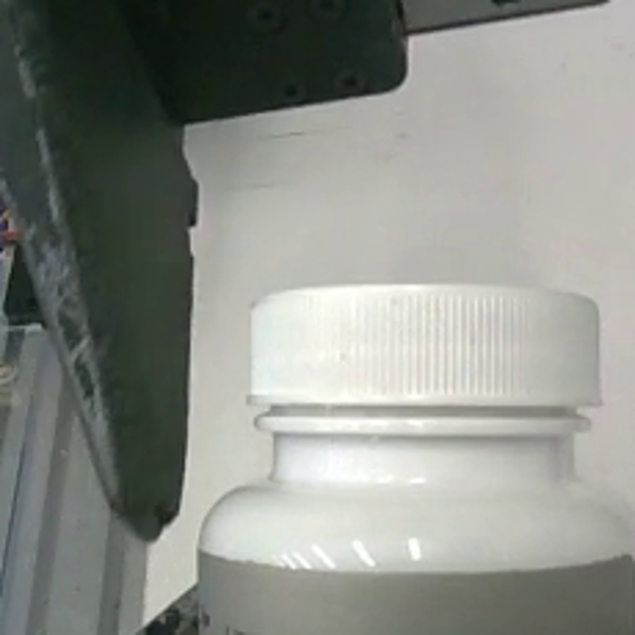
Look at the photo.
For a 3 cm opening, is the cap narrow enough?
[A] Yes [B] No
A
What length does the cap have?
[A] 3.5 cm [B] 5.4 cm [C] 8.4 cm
A
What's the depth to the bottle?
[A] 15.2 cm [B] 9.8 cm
B
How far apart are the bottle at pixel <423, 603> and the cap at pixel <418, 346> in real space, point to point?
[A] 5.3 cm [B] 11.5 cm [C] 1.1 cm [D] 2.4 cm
D
